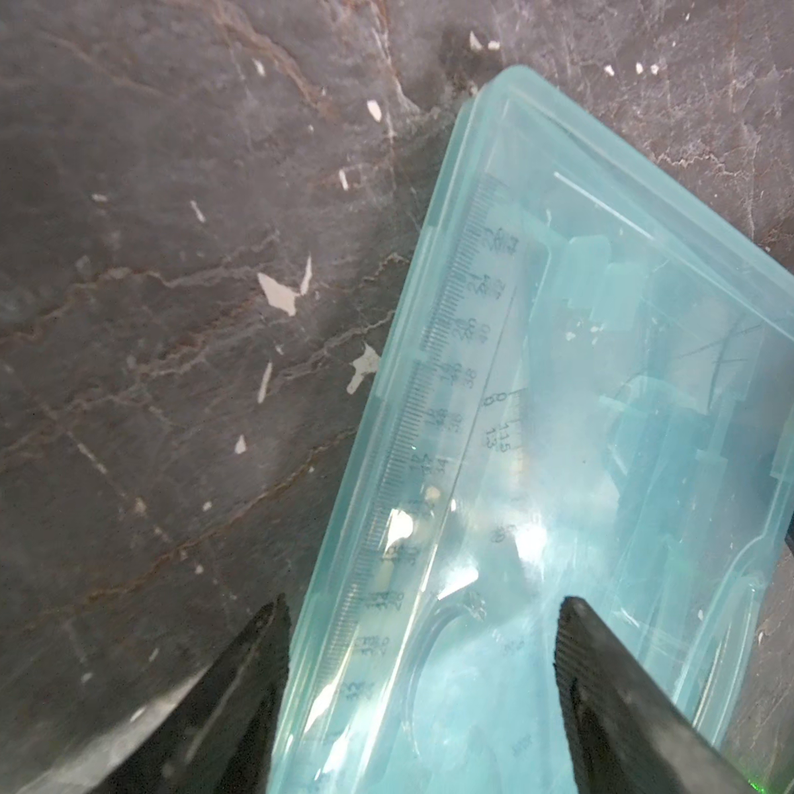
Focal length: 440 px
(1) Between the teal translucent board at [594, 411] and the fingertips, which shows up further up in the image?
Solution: In the image, the teal translucent board at [594, 411] appears further up.
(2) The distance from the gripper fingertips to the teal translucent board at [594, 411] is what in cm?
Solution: I estimate 8.1 centimeters.
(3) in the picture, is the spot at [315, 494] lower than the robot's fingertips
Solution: No.
